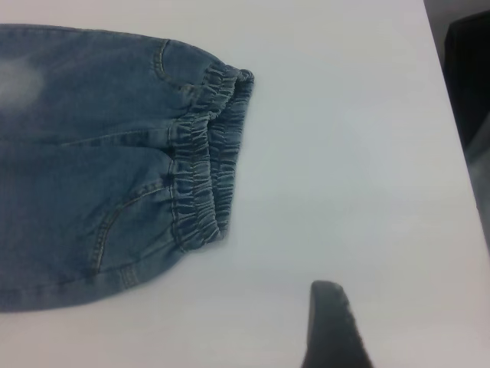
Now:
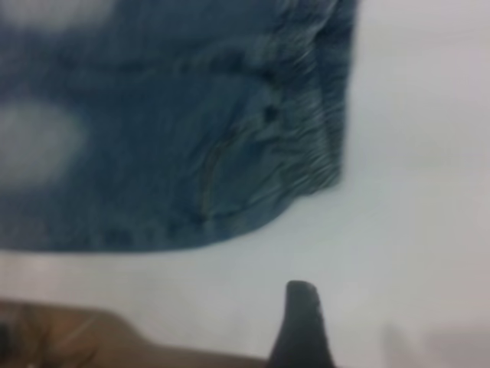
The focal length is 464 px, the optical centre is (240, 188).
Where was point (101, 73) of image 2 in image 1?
[15, 145]
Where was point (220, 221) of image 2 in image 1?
[112, 272]
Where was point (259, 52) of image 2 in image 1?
[161, 133]
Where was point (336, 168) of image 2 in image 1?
[222, 224]
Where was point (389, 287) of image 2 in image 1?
[265, 328]
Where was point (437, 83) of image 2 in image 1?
[305, 162]
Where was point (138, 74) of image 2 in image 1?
[50, 147]
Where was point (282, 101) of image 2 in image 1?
[179, 170]
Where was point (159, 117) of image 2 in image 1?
[65, 182]
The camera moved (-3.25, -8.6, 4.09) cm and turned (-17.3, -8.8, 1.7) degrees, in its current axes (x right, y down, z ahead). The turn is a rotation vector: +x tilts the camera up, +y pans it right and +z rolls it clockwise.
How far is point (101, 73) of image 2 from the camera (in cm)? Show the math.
In image 1: (15, 145)
Lens distortion: small
Corrected for the turn = (15, 145) rotated by (17.3, 8.8, -1.7) degrees = (82, 8)
Shift in y = 8 - 73 = -65 px
Pixels from centre = 8 - 188 = -180 px
Depth = (focal length * move down - pixels from centre * move ahead) / shift = (464 * (-8.6) - (-180) * 4.09) / (-65) = (-3990.4 - (-736.2)) / (-65) = -3254.2 / (-65) = 50.1 cm
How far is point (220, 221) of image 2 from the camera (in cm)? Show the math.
In image 1: (112, 272)
Lens distortion: small
Corrected for the turn = (112, 272) rotated by (17.3, 8.8, -1.7) degrees = (188, 133)
Shift in y = 133 - 221 = -88 px
Pixels from centre = 133 - 188 = -55 px
Depth = (focal length * move down - pixels from centre * move ahead) / shift = (464 * (-8.6) - (-55) * 4.09) / (-88) = (-3990.4 - (-224.95)) / (-88) = -3765.45 / (-88) = 42.8 cm
